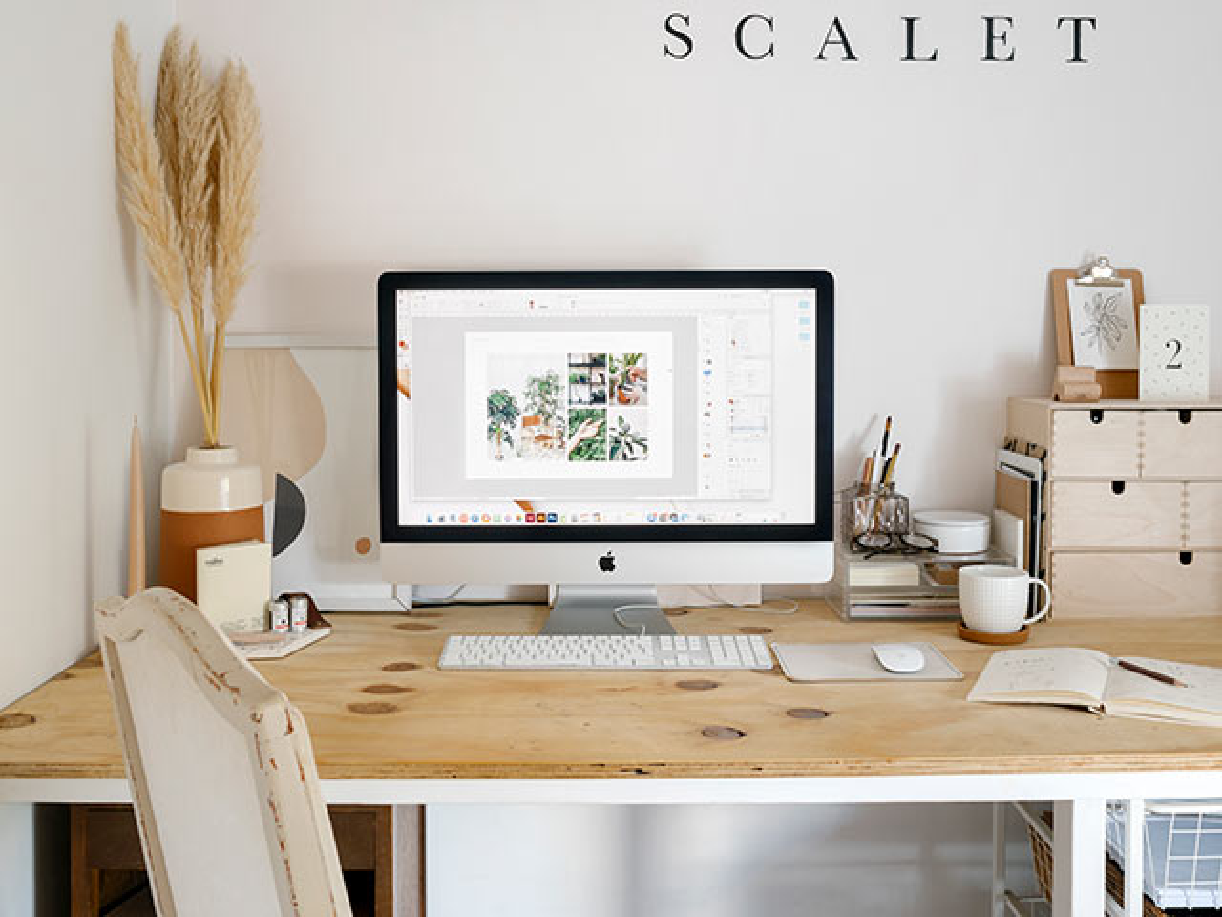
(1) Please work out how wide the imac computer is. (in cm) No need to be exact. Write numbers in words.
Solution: Sixty-two centimetres.
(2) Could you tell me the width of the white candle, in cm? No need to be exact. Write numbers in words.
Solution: Two centimetres.
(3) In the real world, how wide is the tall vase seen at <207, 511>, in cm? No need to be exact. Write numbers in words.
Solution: Fifteen centimetres.
